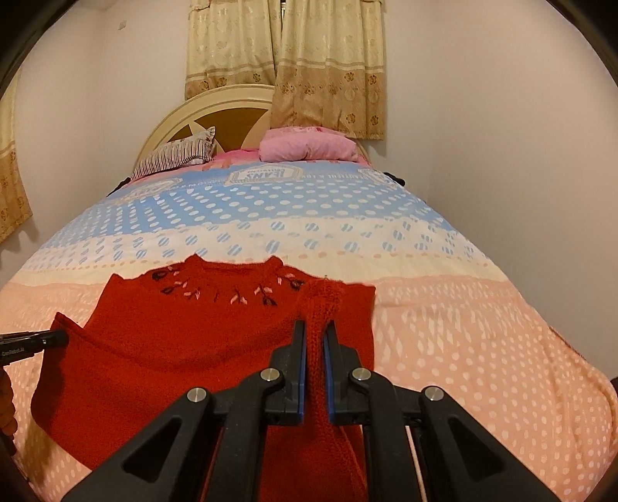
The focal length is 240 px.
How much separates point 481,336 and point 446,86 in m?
1.781

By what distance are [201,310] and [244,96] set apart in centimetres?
155.3

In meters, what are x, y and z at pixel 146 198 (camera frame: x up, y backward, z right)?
(0.262, -0.726, -0.637)

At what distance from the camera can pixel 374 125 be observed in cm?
138.3

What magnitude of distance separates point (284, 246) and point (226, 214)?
0.241 m

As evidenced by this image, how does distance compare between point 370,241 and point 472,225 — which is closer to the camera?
point 370,241

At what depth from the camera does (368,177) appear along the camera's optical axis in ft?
2.817

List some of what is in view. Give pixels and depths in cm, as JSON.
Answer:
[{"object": "dotted bedspread", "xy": [444, 309], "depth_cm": 27.6}, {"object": "headboard", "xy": [216, 112], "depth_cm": 127.0}, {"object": "red knitted sweater", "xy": [185, 340], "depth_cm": 22.6}, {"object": "striped pillow", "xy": [174, 155], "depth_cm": 117.6}, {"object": "pink pillow", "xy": [305, 149], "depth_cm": 107.5}]

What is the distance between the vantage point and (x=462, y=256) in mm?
408

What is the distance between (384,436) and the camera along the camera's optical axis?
0.158 ft

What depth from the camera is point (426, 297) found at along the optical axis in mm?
297

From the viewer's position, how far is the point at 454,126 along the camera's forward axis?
117.7cm

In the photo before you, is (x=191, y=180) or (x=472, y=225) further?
(x=472, y=225)

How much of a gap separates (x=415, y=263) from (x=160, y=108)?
190.7 cm

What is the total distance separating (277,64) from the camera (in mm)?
1117

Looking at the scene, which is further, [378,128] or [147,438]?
[378,128]

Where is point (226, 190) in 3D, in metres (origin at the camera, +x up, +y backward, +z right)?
(0.242, -0.697, -0.272)

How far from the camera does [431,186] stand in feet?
5.327
